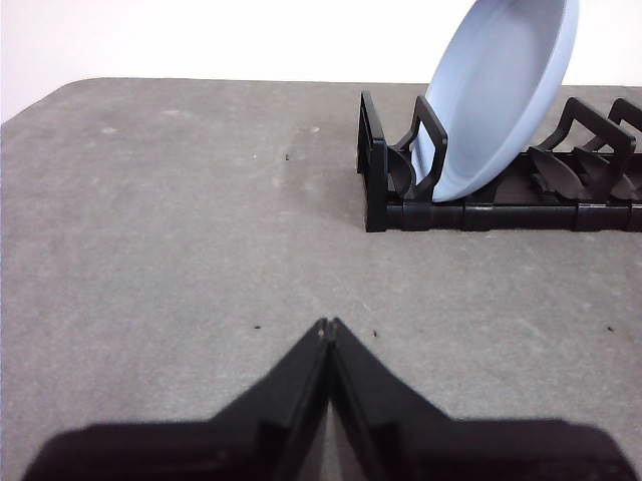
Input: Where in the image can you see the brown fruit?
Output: I can't tell, because I don't see any brown fruit.
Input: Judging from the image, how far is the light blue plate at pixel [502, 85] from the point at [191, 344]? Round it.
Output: Somewhere around 12 inches.
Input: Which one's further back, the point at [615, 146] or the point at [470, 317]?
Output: The point at [615, 146], I'd say.
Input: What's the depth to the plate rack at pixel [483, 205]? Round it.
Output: 14 inches or so.
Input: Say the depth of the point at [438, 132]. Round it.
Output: Its depth is about 14 inches.
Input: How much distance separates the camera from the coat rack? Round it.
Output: This image doesn't seem to have a coat rack in it.
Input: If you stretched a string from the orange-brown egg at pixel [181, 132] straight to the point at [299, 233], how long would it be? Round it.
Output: I can't spot any orange-brown egg.
